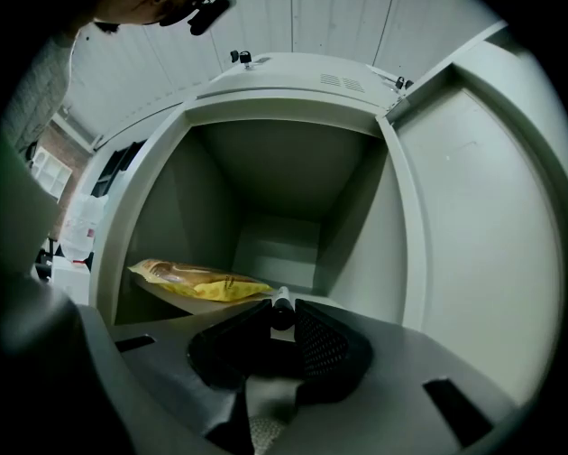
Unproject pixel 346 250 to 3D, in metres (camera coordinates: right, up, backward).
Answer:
(0.109, -0.040, -0.223)

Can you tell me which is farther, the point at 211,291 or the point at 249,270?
the point at 249,270

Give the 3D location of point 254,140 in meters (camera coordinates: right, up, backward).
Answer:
(-0.049, 0.147, -0.205)

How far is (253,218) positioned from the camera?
0.516 m

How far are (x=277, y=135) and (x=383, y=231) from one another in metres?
0.199

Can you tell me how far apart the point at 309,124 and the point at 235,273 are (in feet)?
1.566

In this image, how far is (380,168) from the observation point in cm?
14.2

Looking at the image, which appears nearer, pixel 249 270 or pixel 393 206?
pixel 393 206

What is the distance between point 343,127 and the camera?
0.130 m

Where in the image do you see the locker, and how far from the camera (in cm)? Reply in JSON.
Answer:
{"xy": [284, 170], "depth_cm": 26.8}

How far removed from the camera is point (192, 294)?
7.6cm

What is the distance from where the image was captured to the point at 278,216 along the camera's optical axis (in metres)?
0.515

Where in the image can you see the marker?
(282, 298)

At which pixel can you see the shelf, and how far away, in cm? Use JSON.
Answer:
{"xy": [205, 305], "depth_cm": 10.6}

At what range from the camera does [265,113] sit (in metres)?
0.132

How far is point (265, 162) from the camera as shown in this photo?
0.840 feet

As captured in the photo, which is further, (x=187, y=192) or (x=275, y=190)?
(x=275, y=190)

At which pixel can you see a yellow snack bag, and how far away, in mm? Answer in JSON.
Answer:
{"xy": [198, 278], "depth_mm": 89}

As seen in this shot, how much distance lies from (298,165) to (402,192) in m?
0.204

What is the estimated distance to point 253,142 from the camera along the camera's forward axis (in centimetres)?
20.8

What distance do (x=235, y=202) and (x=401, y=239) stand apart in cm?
41.6
